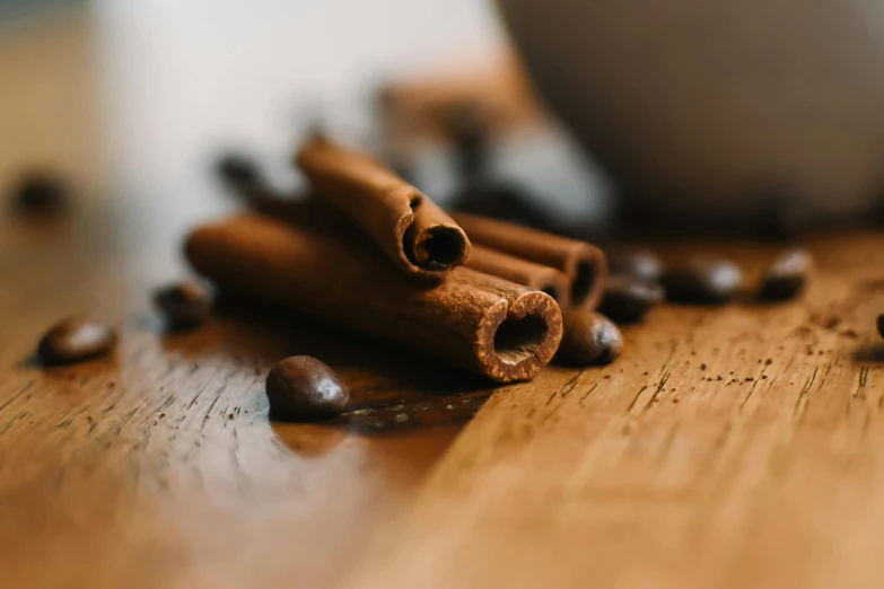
(1) What is the longest dimension of the dark roasted coffee bean @ column 702, row 281?
Solution: About 0.5 inches.
(2) How far should the jaws open to grab the cinnamon stick tip @ column 519, row 337?
Solution: Probably around 0.5 inches.
(3) From the cinnamon stick @ column 382, row 293, how far is the cinnamon stick tip @ column 519, row 337?
Solution: Just about 0.8 inches.
(4) How wide is the coffee bean @ column 305, row 390 from the gripper's point of view?
Solution: Close to 0.3 inches.
(5) Looking at the picture, what's the actual width of the dark roasted coffee bean @ column 702, row 281?
Solution: Roughly 0.3 inches.
(6) What's the camera depth reading for the coffee bean @ column 305, row 390?
Solution: 7.4 inches.
(7) Camera-to-cinnamon stick tip @ column 519, row 337 range?
Solution: Approximately 7.8 inches.
